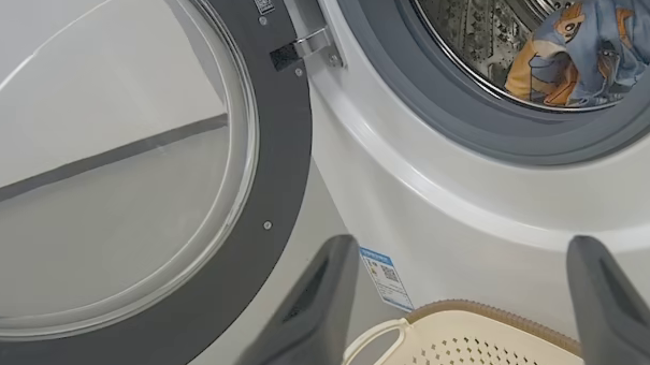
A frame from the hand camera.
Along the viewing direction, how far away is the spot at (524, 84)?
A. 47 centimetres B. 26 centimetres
A
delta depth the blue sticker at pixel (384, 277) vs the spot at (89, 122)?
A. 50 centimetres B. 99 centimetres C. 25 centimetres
C
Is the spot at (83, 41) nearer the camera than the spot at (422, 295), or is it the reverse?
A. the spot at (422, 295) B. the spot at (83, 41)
B
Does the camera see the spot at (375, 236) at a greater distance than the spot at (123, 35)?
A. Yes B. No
A
